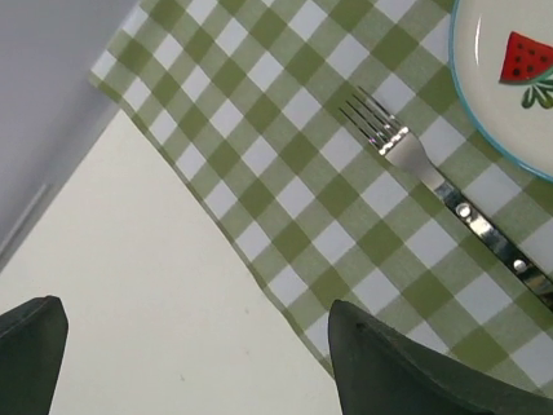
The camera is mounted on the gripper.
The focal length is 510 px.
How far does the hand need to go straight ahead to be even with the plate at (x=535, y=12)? 227 millimetres
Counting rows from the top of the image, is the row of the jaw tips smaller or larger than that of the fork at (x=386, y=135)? larger
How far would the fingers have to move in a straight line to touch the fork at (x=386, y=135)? 266 millimetres
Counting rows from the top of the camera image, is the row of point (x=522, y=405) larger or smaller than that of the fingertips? larger
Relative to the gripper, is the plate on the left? no
